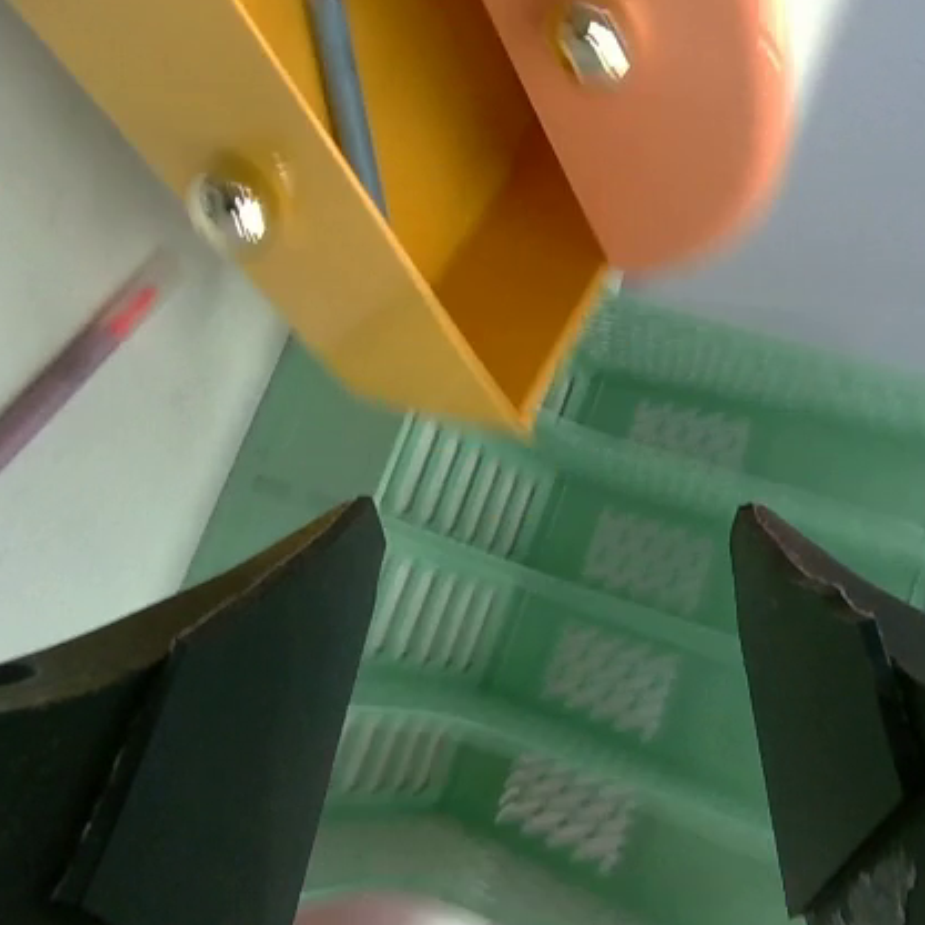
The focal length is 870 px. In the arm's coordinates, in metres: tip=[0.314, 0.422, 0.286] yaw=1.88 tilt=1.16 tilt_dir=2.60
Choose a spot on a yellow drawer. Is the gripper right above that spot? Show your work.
Yellow drawer: pixel (214, 123)
Where the gripper would land: left of the image
Error right in the image ≈ 0.031 m
Error up in the image ≈ 0.073 m
Image right, in the arm's axes = (cos(yaw), sin(yaw)) = (cos(1.88), sin(1.88)) = (-0.304, 0.953)
Image up, in the arm's axes = (-sin(yaw), cos(yaw)) = (-0.953, -0.304)
Move = error right * image right + error up * image up = 0.031 * (-0.304, 0.953) + 0.073 * (-0.953, -0.304) = (-0.079, 0.007) m
Target = tip + move = (0.314, 0.422) + (-0.079, 0.007) = (0.235, 0.429) m
Length of the move = sqrt((-0.079)^2 + 0.007^2) = 0.079 m
Lined up (within 0.02 m)? 0.079 >= 0.02, so no
